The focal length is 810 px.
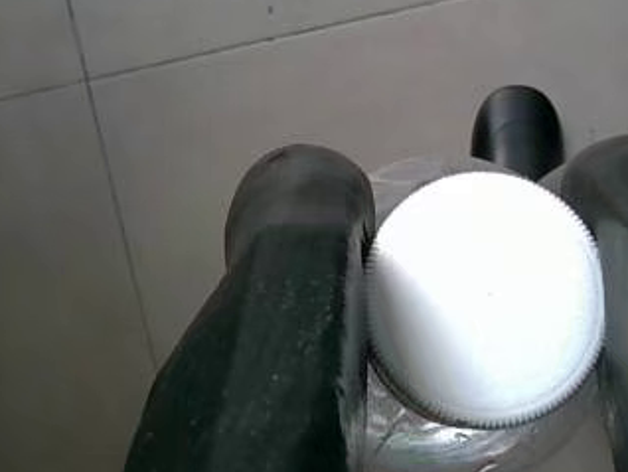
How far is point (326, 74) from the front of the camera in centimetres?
64.8

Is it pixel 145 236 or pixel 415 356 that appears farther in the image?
pixel 145 236

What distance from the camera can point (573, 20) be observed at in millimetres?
599

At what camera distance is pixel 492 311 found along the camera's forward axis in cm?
8.4

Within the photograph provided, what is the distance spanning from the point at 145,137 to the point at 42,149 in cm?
9.3

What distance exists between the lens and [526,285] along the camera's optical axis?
0.085 m

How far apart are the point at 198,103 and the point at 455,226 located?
1.994ft

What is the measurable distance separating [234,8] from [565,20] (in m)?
0.266

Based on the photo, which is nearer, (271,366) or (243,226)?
(271,366)

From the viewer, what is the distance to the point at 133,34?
2.223ft

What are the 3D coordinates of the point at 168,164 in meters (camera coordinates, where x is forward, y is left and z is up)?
(0.694, 0.120, 0.060)

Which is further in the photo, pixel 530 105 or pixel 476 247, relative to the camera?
pixel 530 105

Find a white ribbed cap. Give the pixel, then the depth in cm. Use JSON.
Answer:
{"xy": [486, 291], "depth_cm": 8.5}

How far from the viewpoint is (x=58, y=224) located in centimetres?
72.8

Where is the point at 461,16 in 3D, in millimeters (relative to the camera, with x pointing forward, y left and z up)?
(616, -114, 171)

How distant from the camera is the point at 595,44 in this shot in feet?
1.967

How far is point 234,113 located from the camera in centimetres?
67.2

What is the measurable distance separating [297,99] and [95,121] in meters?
0.174
